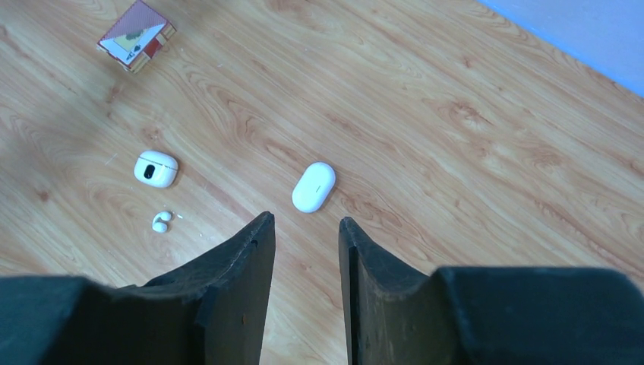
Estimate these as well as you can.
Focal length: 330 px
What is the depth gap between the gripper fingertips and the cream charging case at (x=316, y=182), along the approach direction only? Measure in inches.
6.9 inches
